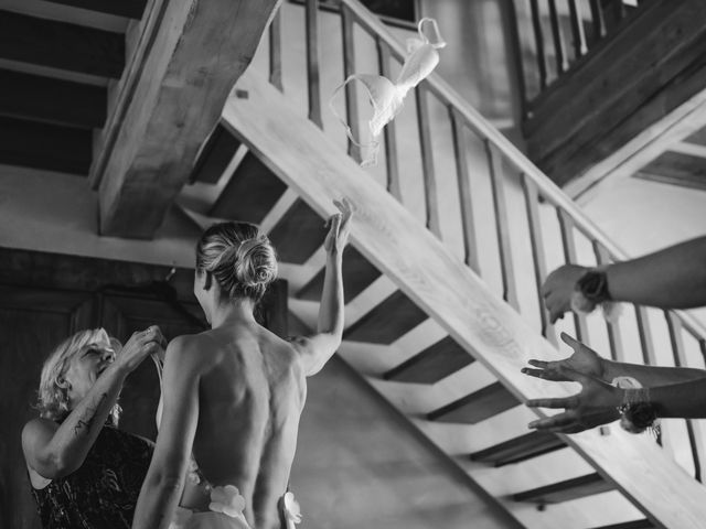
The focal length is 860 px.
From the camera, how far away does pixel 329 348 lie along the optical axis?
91.3 inches

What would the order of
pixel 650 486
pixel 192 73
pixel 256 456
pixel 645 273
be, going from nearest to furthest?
pixel 645 273
pixel 256 456
pixel 192 73
pixel 650 486

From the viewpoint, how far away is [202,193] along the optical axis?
173 inches

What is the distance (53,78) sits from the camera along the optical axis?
3.94m

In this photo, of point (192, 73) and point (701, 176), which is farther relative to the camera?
point (701, 176)

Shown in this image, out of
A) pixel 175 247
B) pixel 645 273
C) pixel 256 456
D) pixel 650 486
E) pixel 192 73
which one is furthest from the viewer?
pixel 175 247

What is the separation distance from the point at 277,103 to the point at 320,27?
1506mm

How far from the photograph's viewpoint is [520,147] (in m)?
5.33

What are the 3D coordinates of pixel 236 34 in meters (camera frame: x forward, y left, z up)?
(2.87, 0.39, 0.77)

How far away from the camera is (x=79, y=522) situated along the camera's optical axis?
231 centimetres

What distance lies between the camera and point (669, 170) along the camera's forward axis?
562cm

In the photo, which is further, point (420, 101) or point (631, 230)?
point (631, 230)

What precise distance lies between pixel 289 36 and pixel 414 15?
3.10 feet

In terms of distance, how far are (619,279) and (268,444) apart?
1.01 meters

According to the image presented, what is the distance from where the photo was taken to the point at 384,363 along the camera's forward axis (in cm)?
454

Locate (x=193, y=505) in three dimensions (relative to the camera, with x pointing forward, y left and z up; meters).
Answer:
(1.86, 0.34, -0.52)

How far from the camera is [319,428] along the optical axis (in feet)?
14.3

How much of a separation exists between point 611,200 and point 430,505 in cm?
230

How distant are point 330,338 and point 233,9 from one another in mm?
1150

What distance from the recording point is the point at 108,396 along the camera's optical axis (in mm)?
2236

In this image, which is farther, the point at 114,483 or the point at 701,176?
the point at 701,176

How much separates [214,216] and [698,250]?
3409 mm

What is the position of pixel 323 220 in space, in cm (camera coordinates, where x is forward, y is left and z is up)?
(389, 13, 20)
